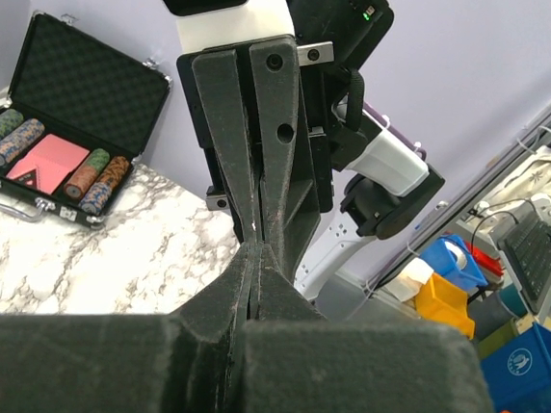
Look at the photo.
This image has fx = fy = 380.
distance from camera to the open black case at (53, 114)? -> 83.1 centimetres
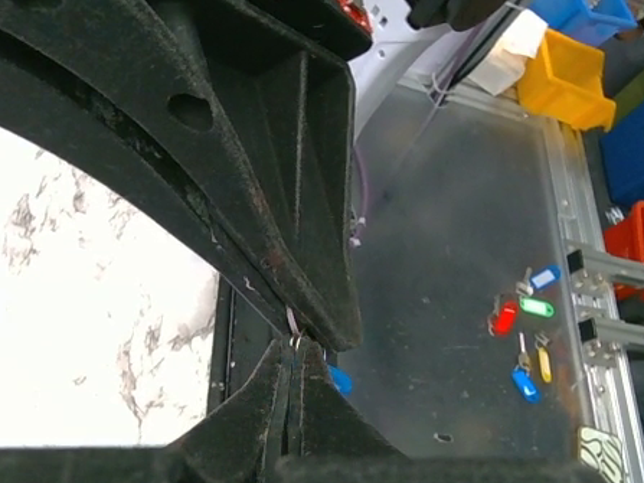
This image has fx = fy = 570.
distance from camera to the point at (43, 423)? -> 49.9 centimetres
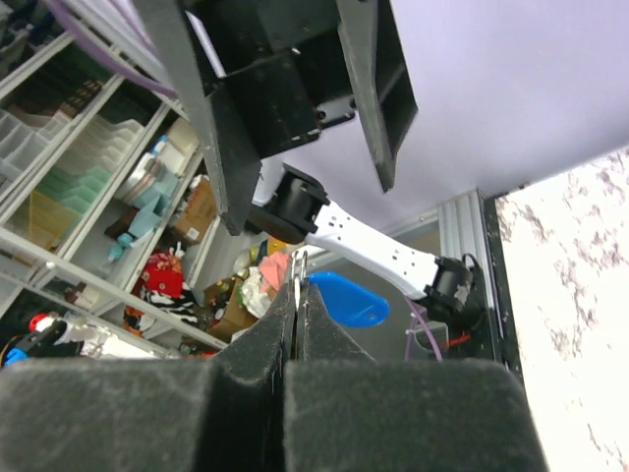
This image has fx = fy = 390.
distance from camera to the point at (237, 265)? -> 266.4 centimetres
